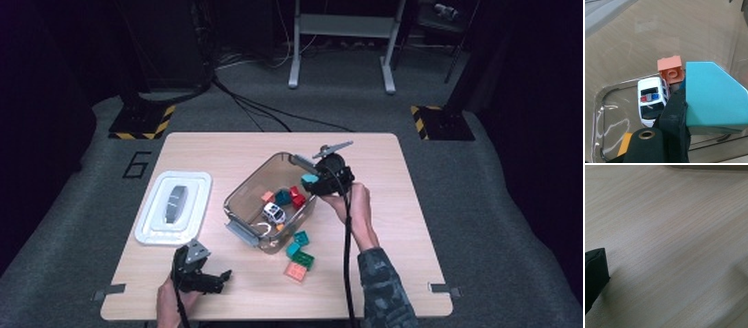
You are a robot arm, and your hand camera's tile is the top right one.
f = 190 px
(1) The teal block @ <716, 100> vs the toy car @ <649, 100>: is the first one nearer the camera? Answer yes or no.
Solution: Yes.
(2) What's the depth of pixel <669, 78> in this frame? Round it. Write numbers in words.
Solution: Twenty-seven centimetres.
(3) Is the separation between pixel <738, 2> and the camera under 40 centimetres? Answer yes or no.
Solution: Yes.
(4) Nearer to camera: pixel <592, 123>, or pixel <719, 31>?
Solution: Pixel <719, 31>.
